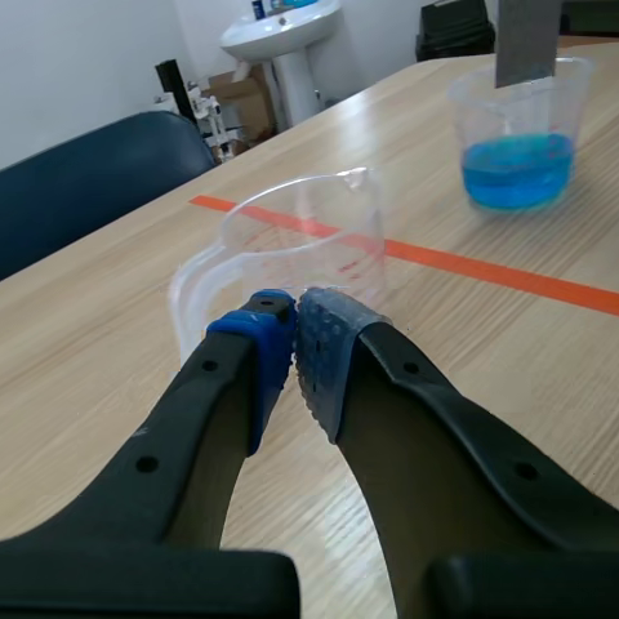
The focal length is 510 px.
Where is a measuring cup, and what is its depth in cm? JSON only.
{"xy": [516, 129], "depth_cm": 34.1}
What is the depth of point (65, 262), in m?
0.55
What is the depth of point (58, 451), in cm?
30.0
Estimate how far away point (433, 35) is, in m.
2.18
